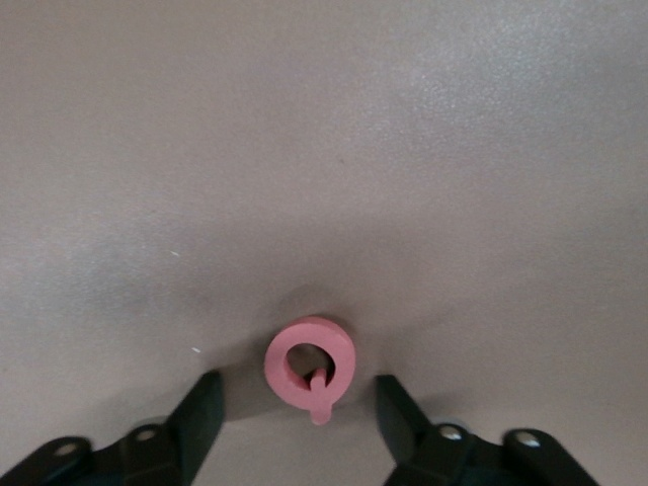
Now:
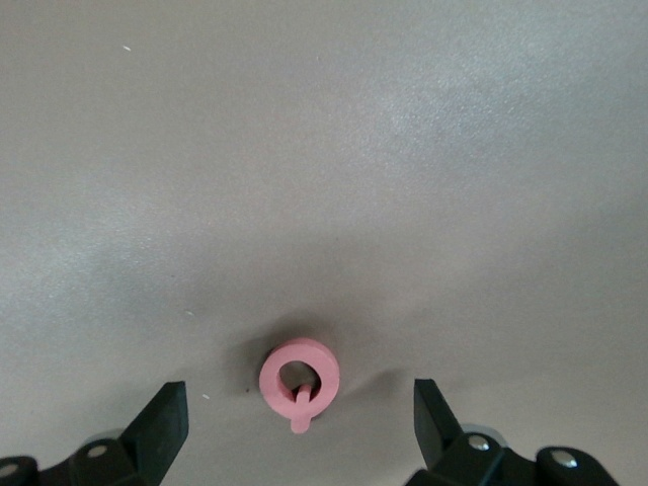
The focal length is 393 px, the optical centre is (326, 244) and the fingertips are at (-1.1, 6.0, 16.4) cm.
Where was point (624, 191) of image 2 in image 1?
out of view
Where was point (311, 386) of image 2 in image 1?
[325, 370]
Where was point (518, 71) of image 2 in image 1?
out of view
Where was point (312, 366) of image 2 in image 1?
[322, 347]
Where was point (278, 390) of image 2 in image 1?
[289, 379]
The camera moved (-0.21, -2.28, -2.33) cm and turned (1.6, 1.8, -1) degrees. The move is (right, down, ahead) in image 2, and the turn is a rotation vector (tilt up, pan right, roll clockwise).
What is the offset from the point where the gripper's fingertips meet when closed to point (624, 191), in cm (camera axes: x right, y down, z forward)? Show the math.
Same point in image 1: out of view, so can't triangulate
Depth ≈ 15.6 cm
Right of the camera ≈ 12.0 cm
Down from the camera ≈ -2.1 cm
From the fingertips = (right, down, depth) - fingertips = (12.0, -2.1, 15.6) - (-1.1, 6.0, 16.4) = (13.1, -8.1, -0.8) cm
Between the fingers? no
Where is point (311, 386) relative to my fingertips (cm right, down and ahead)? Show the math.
Same point in image 1: (325, 370)
Lens distortion: small
Corrected for the turn = (325, 370) rotated by (-1.6, -1.8, 1) degrees = (310, 382)
Disparity in y = 382 - 386 = -4 px, too small to triangulate
Depth ≈ 16.6 cm
Right of the camera = (x - centre x) × depth / focal length = (311 - 326) × 16.6 / 393 = -0.6 cm
Down from the camera = (y - centre y) × depth / focal length = (386 - 244) × 16.6 / 393 = 6.0 cm
From the fingertips = (right, down, depth) - fingertips = (-0.6, 6.0, 16.6) - (-1.1, 6.0, 16.4) = (0.5, 0.0, 0.2) cm
Between the fingers? yes
